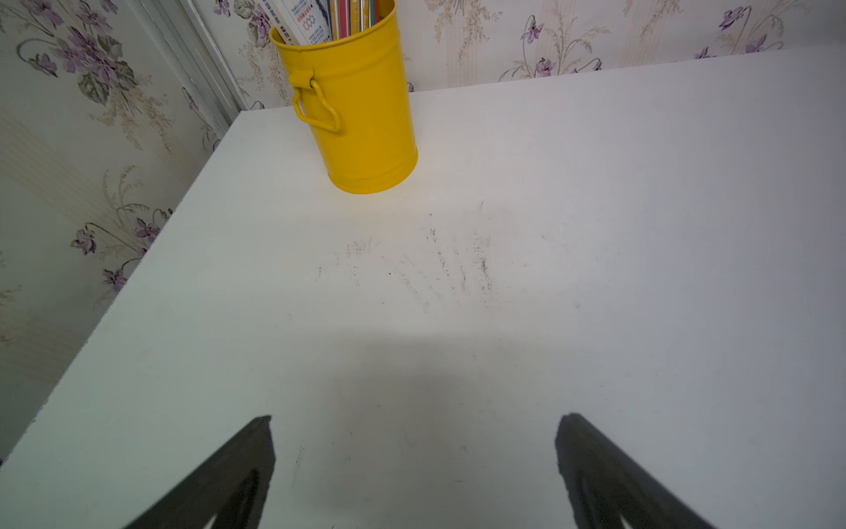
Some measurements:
Question: Determine if the end effector, advanced 300 millimeters along its pointing direction, would still be short of the yellow cup. (yes/no)
Answer: No.

Question: From the gripper's perspective, how far above or below its aim is the yellow cup, in mm?
Answer: 103 millimeters up.

Question: left or right to line up w/ the yellow cup?
Answer: Left.

